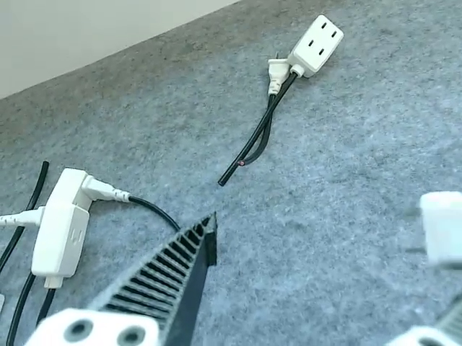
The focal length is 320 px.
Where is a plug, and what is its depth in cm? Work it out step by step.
Location: (323, 36)
Edges: (295, 72), (333, 24)
Size in pixels = sqrt((333 - 295)**2 + (72 - 24)**2) = 61 px
Actual size ~ 5.4 cm
Distance = focal length * actual size / size in pixels = 320 * 5.4 / 61 = 28.3 cm
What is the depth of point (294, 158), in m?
0.253
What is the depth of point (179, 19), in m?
0.407
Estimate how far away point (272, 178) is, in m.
0.247
